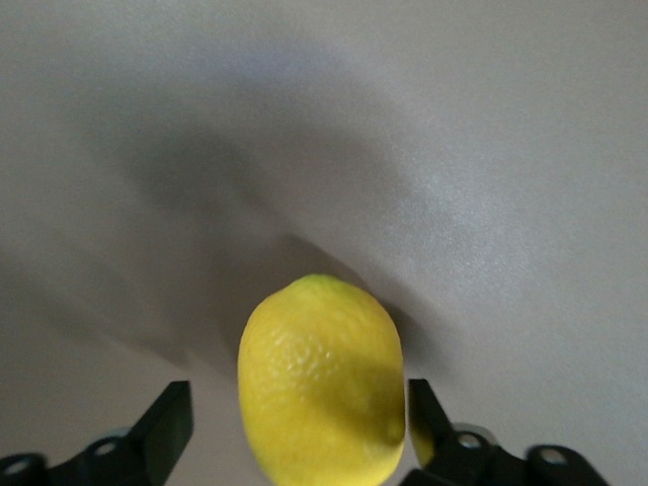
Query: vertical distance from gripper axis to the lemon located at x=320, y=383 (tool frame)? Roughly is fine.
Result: Approximately 22 millimeters up.
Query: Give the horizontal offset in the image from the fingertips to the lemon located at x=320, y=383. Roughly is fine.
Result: My estimate is 9 millimeters right.
